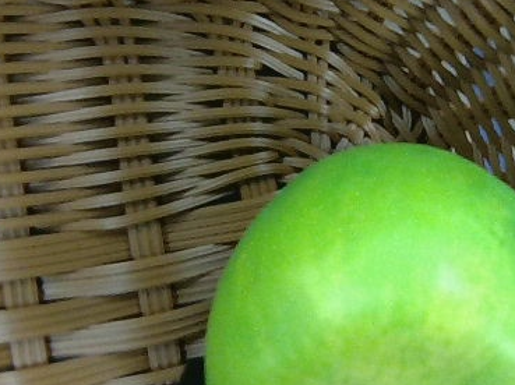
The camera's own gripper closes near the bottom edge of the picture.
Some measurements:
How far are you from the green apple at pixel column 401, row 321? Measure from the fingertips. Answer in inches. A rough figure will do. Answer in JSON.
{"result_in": 2}
